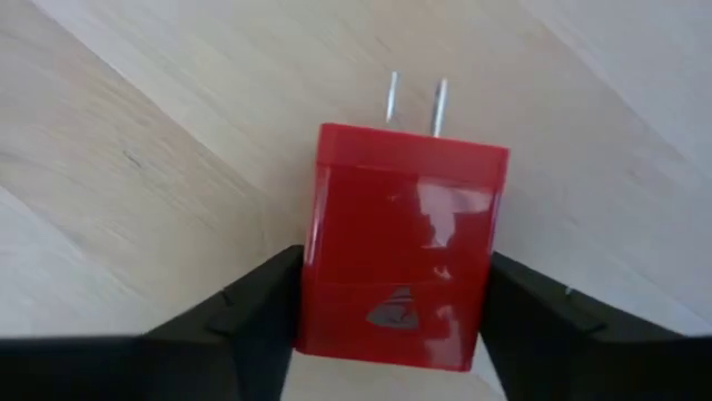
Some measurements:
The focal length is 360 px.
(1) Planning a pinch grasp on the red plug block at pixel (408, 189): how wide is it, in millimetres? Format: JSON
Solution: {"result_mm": 43}
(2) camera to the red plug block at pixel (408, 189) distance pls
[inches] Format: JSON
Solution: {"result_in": 3.3}
